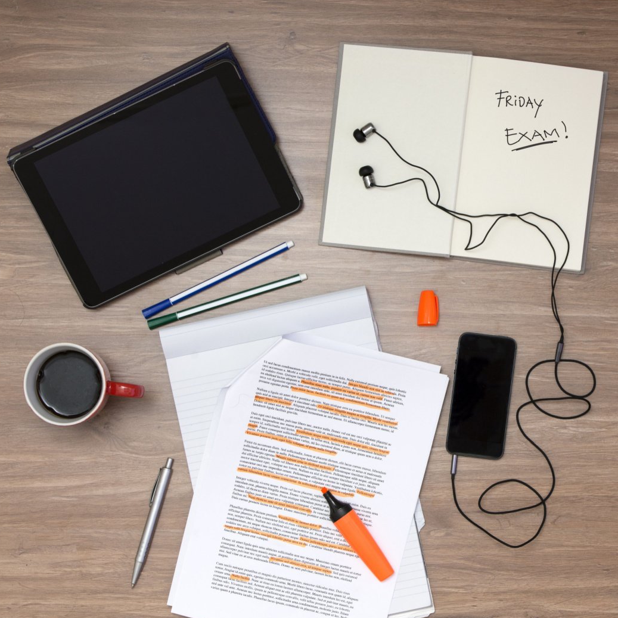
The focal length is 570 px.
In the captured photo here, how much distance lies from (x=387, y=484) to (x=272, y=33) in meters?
0.66

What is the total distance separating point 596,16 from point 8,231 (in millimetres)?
896

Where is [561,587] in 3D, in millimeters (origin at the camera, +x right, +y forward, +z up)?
(354, 793, -390)

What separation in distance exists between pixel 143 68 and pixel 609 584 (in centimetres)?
98

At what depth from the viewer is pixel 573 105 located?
82 cm

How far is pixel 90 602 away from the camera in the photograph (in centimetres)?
80

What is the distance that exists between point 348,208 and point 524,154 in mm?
260

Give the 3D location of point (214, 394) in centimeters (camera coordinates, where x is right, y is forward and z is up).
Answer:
(-13, 81, -12)

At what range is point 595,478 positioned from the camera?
2.62 feet

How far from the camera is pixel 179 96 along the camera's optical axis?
2.61 feet

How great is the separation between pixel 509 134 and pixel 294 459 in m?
0.55

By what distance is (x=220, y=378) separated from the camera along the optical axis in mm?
817

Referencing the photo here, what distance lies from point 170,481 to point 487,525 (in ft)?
1.48

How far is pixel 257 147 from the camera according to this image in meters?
0.80

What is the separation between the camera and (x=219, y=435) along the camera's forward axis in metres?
0.81

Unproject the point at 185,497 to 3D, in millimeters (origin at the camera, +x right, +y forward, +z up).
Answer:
(-176, 808, -267)

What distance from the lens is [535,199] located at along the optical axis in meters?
0.81

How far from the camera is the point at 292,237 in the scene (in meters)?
0.83
